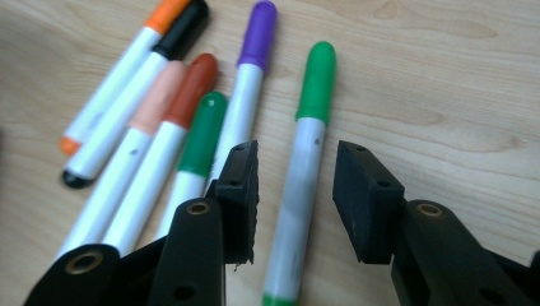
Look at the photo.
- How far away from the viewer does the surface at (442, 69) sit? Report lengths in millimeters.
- About 147 mm from the camera.
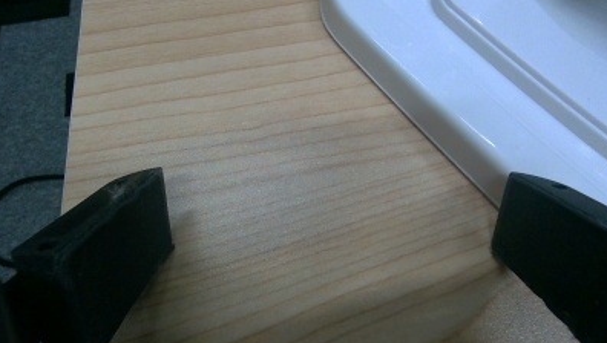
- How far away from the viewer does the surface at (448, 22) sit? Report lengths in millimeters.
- About 129 mm from the camera.
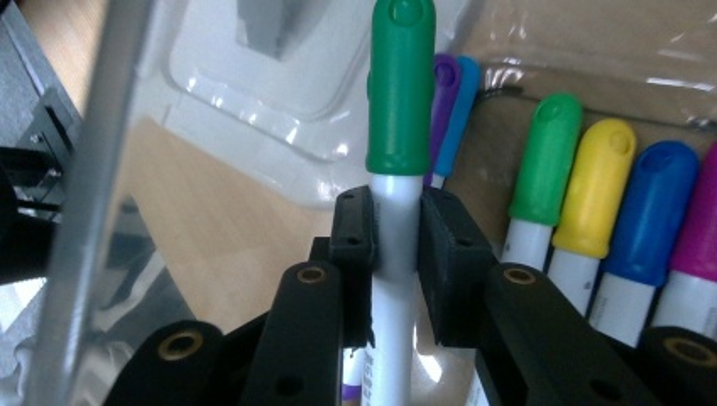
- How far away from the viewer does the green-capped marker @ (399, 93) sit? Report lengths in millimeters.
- About 92 mm from the camera.
